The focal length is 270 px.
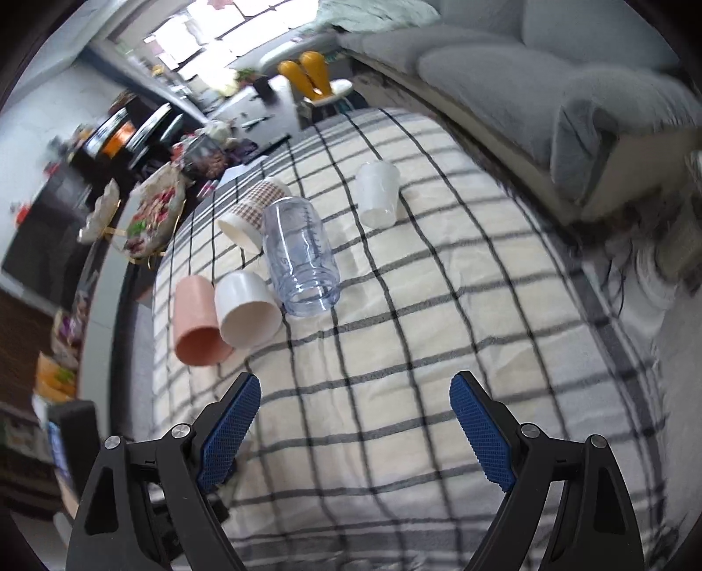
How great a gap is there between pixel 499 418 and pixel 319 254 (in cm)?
21.0

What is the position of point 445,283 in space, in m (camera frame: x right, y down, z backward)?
(0.085, -0.018, -0.244)

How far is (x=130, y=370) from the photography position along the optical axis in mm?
1204

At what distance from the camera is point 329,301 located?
26.8cm

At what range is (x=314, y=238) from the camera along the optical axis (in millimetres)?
258

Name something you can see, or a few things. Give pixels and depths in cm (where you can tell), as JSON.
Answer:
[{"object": "small white cup", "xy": [377, 193], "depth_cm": 26.5}, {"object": "grey sofa", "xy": [549, 88]}, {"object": "clear plastic jar", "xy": [303, 259]}, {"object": "pink cup", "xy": [195, 323], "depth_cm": 25.2}, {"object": "checked-sleeve paper cup", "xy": [255, 211], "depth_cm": 30.9}]

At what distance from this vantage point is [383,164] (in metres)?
0.269

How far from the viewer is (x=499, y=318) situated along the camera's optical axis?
213 millimetres

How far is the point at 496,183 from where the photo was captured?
0.265 m

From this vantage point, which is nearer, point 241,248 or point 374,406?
point 374,406

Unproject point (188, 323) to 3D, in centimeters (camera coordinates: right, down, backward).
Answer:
(-17.9, 2.3, -25.2)

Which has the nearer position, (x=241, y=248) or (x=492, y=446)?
(x=492, y=446)

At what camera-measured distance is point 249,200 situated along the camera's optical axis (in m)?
0.312

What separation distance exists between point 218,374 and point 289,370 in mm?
109

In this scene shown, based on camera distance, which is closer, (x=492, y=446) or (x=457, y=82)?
(x=492, y=446)

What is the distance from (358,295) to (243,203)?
0.192 m

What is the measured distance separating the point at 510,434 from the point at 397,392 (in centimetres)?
15.9

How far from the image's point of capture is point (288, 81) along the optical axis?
95.2cm
